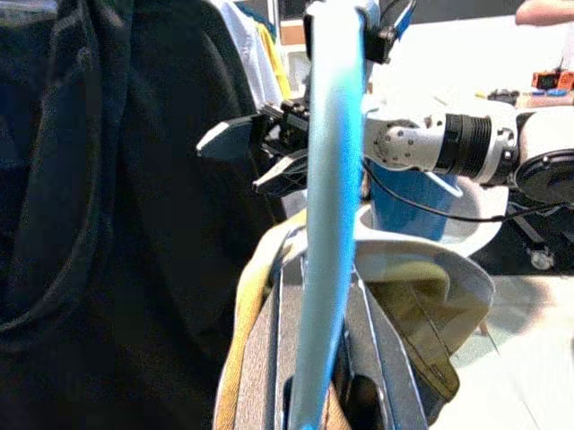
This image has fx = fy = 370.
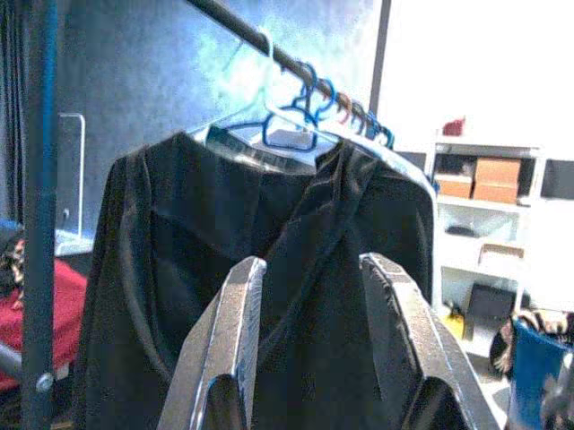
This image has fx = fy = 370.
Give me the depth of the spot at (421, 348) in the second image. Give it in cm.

Roughly 6.9 cm.

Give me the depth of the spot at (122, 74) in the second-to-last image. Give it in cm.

Roughly 31.7 cm.

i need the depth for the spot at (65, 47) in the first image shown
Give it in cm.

Roughly 30.5 cm.

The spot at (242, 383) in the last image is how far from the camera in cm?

Roughly 6.9 cm.

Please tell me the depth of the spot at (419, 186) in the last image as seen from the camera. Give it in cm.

Roughly 36.8 cm.

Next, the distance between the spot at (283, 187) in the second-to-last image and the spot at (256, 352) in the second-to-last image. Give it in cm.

Roughly 28.8 cm.

